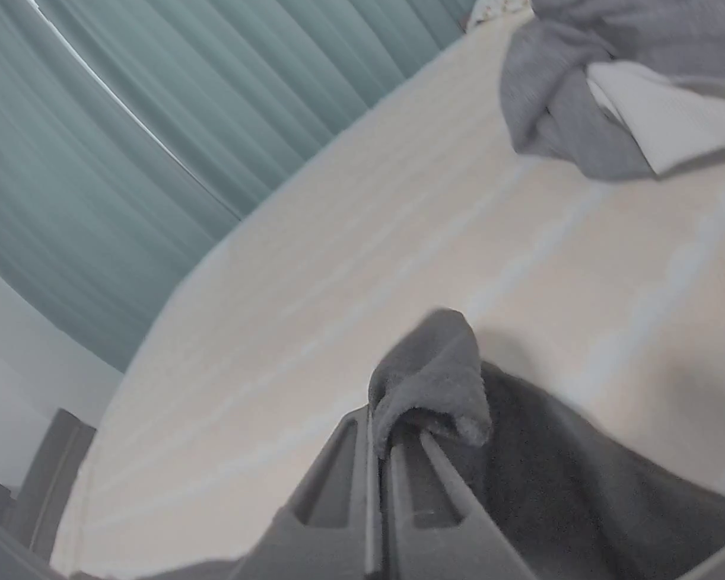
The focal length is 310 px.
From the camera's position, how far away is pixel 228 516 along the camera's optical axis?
199 millimetres

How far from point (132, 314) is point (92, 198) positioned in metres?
0.742

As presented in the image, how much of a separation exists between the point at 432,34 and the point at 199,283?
4.380ft

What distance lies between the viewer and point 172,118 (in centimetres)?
106.5

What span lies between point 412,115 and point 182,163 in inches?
45.20

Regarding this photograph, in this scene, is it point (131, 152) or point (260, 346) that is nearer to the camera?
point (260, 346)

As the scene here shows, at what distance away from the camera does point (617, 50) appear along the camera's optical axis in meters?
0.130

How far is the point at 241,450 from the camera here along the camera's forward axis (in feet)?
0.787

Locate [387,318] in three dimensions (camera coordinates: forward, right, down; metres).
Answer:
(0.225, 0.018, 0.021)

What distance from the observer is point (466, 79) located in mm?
461

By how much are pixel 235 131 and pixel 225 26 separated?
43.8 centimetres

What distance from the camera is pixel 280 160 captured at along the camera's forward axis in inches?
49.12

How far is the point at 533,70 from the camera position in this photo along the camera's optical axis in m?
0.184

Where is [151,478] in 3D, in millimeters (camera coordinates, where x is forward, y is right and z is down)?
(314, -263, 245)

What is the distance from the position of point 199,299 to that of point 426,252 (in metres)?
0.676

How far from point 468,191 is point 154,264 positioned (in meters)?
1.715

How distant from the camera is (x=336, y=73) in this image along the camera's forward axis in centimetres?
105.8

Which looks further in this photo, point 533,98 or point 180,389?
point 180,389

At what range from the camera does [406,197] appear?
1.065 ft

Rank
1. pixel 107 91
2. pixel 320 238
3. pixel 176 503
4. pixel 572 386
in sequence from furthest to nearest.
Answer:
1. pixel 107 91
2. pixel 320 238
3. pixel 176 503
4. pixel 572 386

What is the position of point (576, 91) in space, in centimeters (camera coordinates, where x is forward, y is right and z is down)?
(16.1, 15.3, -13.7)

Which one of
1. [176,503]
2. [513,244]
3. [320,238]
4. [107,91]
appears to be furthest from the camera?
[107,91]

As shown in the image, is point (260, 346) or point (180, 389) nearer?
point (260, 346)
